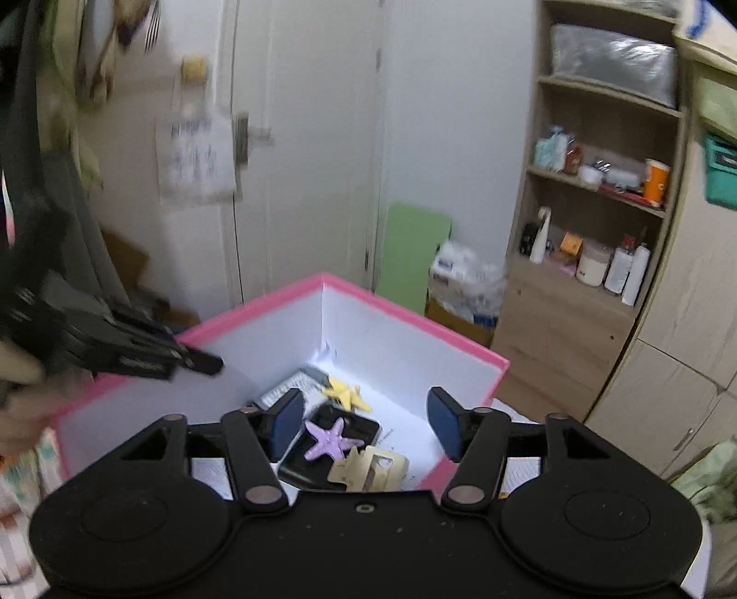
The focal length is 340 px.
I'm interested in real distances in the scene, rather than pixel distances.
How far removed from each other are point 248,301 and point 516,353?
1080 mm

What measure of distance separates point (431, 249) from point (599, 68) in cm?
110.6

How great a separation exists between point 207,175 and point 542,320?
4.051 ft

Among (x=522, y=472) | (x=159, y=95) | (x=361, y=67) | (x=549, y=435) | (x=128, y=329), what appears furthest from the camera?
(x=361, y=67)

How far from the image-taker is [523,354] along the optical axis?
1105mm

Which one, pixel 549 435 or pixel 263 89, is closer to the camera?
pixel 549 435

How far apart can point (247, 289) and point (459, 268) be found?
86.4 centimetres

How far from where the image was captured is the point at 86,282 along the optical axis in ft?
2.051

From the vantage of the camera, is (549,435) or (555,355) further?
(555,355)

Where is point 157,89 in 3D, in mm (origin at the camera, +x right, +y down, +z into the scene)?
(-653, -727, 759)

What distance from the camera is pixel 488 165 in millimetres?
1256

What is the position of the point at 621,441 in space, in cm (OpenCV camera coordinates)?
(87.3, 41.3, 86.6)

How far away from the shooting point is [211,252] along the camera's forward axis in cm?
118.1

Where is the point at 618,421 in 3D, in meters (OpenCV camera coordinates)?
(0.837, 0.335, 0.862)

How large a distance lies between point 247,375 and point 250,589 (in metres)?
0.294

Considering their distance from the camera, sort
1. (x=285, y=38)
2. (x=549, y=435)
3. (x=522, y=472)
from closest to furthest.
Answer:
(x=549, y=435)
(x=522, y=472)
(x=285, y=38)

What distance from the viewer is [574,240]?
0.974 metres

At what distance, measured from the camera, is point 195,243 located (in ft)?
3.675

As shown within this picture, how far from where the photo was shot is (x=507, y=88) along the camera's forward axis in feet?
3.410

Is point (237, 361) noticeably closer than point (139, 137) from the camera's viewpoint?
Yes

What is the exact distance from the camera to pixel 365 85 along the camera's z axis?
1.320m

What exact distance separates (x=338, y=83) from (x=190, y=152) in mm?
710

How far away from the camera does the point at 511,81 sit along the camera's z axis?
101.6cm
